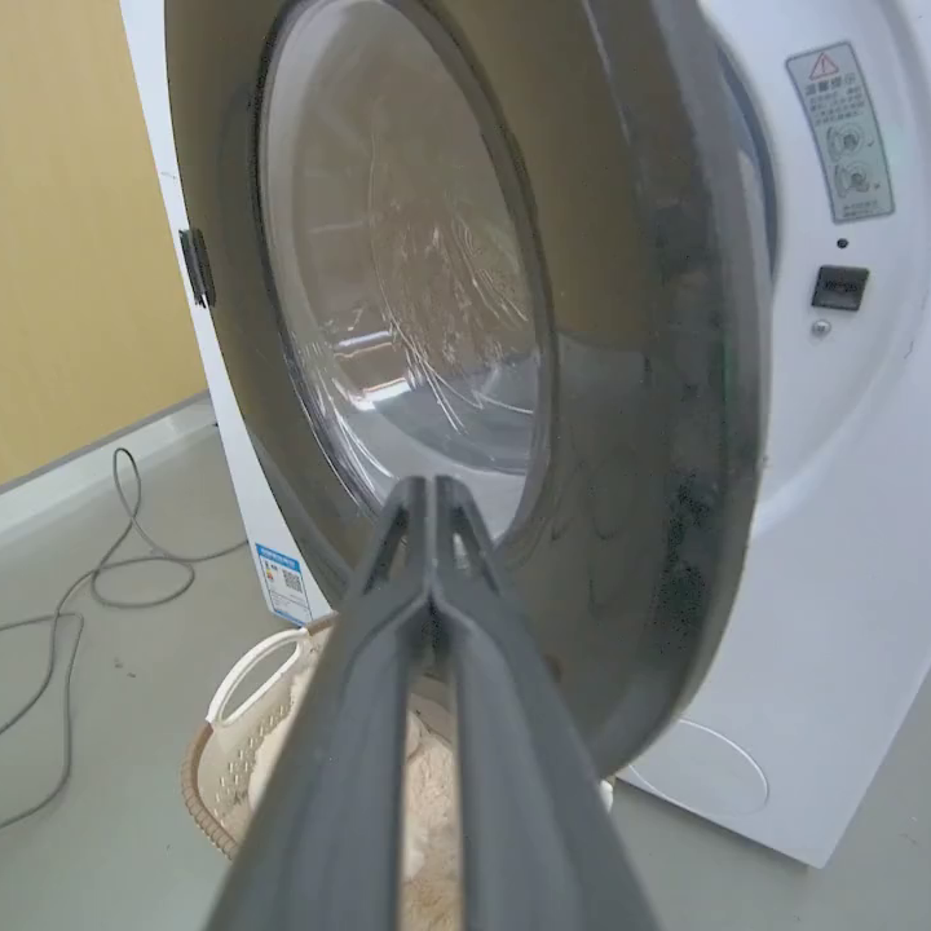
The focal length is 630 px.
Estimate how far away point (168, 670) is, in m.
0.78
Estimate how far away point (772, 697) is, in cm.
44.9
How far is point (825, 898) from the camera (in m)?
0.51
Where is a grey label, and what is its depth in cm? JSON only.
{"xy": [826, 75], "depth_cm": 28.7}
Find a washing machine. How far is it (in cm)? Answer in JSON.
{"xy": [643, 260], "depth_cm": 13.3}
